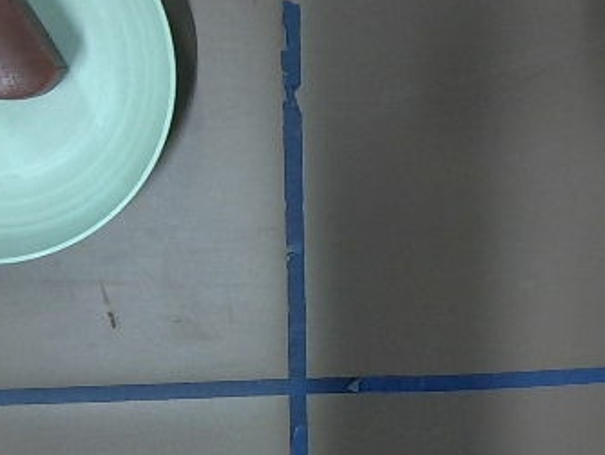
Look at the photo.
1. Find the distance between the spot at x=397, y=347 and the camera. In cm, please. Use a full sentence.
The distance between the lens and the spot at x=397, y=347 is 49 cm.
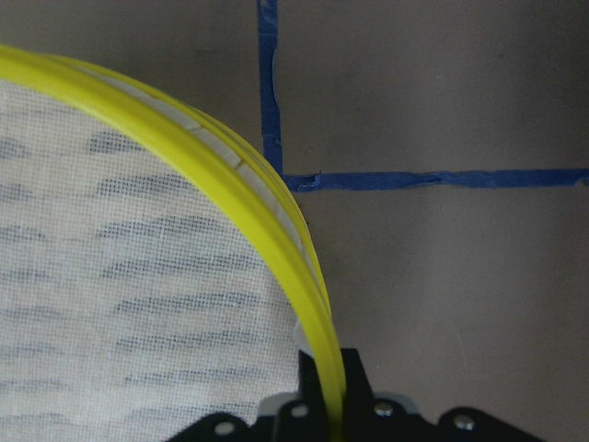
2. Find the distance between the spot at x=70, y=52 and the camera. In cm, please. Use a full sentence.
The distance between the lens and the spot at x=70, y=52 is 22 cm.
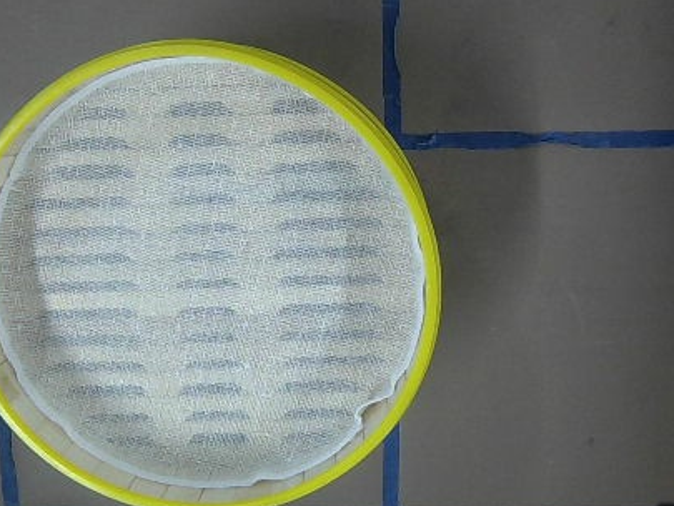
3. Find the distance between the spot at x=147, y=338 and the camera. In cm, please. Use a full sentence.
The distance between the lens and the spot at x=147, y=338 is 39 cm.
